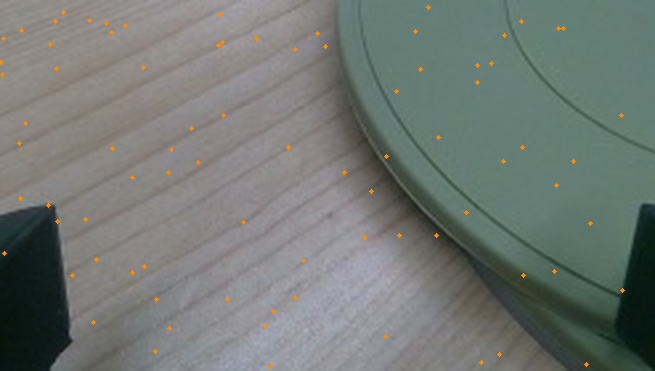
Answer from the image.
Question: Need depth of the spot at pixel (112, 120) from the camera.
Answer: 133 millimeters

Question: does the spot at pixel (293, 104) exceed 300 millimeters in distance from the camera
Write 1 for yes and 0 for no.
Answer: 0

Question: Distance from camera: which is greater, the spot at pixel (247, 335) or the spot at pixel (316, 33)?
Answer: The spot at pixel (316, 33)

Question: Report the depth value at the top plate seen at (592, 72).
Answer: 135 millimeters

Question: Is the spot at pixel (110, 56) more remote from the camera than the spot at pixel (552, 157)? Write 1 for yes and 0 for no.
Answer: 1

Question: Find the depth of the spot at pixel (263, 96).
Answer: 140 millimeters

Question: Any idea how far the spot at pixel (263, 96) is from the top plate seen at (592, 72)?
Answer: 75 millimeters

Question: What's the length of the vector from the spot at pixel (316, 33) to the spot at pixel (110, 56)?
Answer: 54 millimeters

